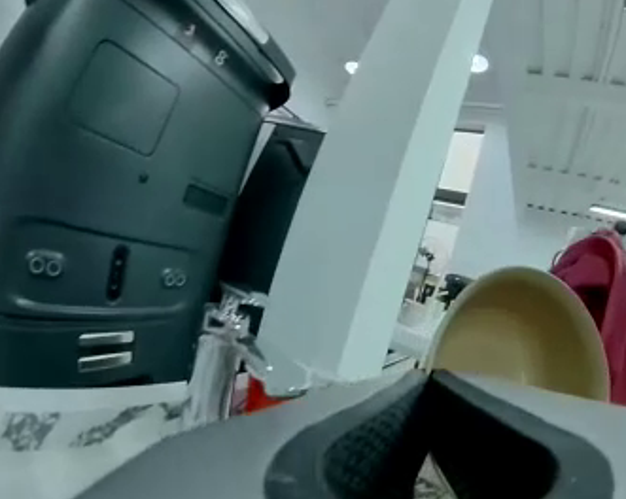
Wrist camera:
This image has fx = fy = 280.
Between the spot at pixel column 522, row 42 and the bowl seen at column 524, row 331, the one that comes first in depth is the bowl seen at column 524, row 331.
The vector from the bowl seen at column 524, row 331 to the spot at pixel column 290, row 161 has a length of 0.868 metres.
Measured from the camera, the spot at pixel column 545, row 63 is 1.504 metres away.
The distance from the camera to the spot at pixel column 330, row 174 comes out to 0.660 metres.
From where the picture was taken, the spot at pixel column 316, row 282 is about 0.624 metres away.
